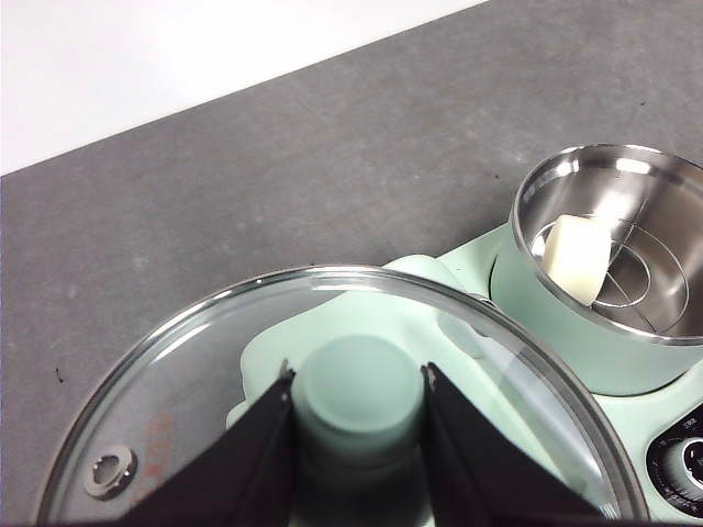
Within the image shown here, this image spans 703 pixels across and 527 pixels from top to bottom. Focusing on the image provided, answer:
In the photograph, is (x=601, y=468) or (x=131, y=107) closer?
(x=601, y=468)

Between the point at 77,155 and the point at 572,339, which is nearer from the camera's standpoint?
the point at 572,339

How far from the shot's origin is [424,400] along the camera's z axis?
10.4cm

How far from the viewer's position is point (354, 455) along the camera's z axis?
104mm

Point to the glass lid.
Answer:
[177, 396]

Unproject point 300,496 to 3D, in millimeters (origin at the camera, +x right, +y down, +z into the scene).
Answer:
(-13, 52, 113)

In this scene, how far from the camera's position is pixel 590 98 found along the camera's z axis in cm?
60.7

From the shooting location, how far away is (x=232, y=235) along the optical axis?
1.644ft

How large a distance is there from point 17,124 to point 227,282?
0.964 ft

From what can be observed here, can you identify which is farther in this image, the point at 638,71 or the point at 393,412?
the point at 638,71

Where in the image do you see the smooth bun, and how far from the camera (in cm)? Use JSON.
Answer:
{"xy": [577, 256], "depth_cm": 32.6}

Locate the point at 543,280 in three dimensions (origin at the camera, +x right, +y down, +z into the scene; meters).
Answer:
(0.108, 0.010, 0.294)

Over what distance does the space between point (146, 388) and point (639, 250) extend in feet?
1.184

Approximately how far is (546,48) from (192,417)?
677mm

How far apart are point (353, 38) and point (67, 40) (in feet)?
1.119

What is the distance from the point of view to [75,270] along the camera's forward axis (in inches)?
18.84

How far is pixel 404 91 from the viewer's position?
625 mm

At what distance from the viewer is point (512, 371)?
177 mm

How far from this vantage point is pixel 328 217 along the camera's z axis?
1.675ft
